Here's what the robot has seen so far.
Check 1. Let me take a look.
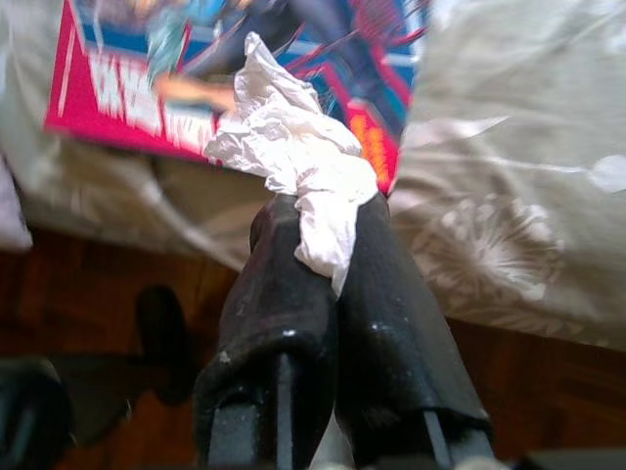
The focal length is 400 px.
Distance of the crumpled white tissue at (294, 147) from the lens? 89 millimeters.
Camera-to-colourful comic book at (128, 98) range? 226 millimeters.
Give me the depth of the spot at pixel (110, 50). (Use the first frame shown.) 225 millimeters.
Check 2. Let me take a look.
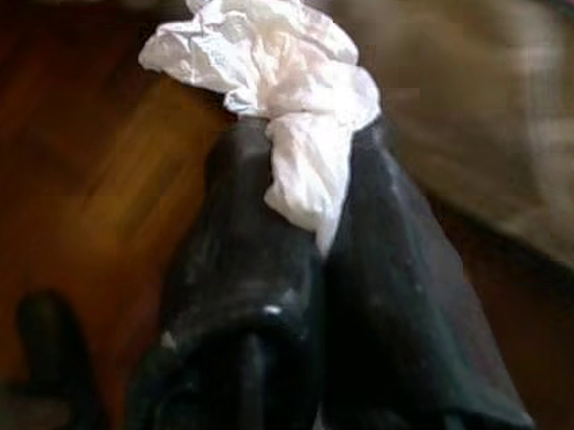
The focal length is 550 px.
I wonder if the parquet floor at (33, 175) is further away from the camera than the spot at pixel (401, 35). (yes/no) Yes.
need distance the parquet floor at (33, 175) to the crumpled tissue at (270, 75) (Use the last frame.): 830 millimeters.
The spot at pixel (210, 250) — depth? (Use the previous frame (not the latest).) 274 millimeters.
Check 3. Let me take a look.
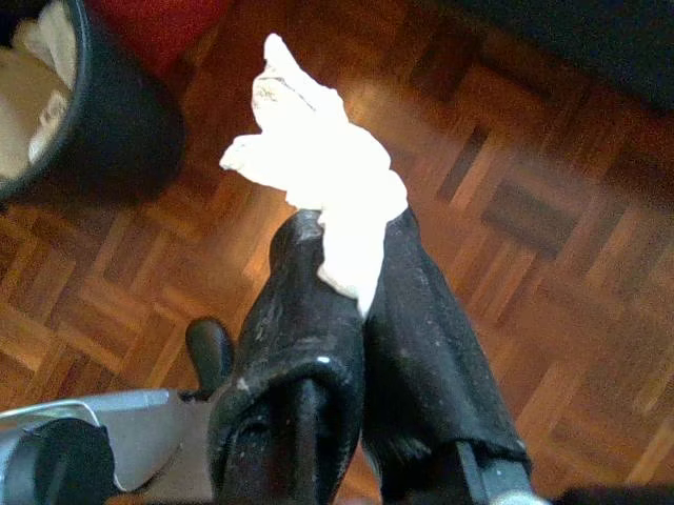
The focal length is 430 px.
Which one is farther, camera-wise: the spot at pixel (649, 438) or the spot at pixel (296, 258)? The spot at pixel (649, 438).
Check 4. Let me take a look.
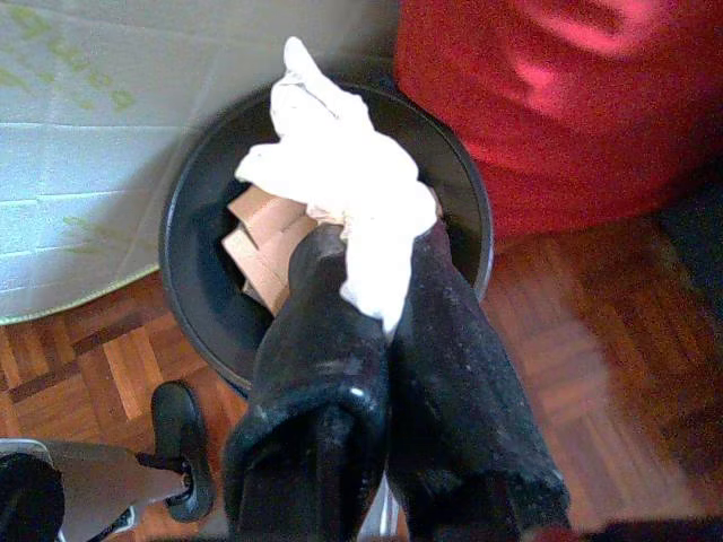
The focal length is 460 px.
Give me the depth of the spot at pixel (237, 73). 384 millimeters.
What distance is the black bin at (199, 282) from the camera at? 434 millimeters.
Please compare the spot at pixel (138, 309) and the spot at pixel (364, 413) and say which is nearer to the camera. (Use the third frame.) The spot at pixel (364, 413).
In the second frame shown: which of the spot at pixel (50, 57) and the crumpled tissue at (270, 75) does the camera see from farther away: The spot at pixel (50, 57).
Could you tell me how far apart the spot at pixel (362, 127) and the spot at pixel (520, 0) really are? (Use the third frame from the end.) 205 millimeters.
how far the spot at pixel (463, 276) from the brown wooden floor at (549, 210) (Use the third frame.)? 162 millimeters.
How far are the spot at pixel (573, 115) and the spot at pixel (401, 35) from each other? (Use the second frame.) 92 millimeters.
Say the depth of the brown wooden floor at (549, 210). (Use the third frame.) 639 millimeters.
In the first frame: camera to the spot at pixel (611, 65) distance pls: 231 millimeters.
